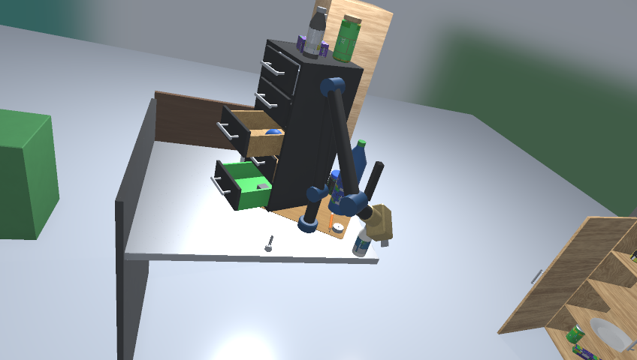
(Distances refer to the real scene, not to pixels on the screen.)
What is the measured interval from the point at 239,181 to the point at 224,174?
139 millimetres

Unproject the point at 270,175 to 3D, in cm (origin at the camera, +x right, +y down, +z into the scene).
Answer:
(-17.0, -1.5, 129.6)

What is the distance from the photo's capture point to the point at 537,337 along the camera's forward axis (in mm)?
2352

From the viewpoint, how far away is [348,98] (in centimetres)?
127.2

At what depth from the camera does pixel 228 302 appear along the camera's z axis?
6.451ft

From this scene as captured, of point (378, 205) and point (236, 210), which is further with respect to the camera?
point (236, 210)

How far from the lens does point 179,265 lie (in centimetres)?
209.4

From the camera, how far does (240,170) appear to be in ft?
4.756

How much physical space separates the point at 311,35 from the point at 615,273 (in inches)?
91.08

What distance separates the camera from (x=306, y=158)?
1319 millimetres

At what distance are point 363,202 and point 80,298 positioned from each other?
1586 millimetres

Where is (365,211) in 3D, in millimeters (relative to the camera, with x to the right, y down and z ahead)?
(124, 84, 971)

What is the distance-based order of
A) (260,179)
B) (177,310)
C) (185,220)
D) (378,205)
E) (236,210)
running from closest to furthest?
(378,205) → (185,220) → (236,210) → (260,179) → (177,310)

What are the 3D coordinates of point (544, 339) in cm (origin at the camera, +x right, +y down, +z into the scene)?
(144.9, 102.1, 235.8)

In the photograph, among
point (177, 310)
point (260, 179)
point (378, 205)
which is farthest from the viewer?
point (177, 310)

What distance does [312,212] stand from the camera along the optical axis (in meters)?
1.283

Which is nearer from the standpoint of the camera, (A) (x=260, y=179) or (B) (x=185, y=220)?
(B) (x=185, y=220)

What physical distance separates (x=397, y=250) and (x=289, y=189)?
163.9 centimetres

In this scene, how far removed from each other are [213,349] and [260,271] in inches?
22.23

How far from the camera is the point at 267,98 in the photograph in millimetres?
1253

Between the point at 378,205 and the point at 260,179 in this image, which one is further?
the point at 260,179

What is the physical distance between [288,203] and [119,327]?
0.680m

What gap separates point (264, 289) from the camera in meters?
2.102
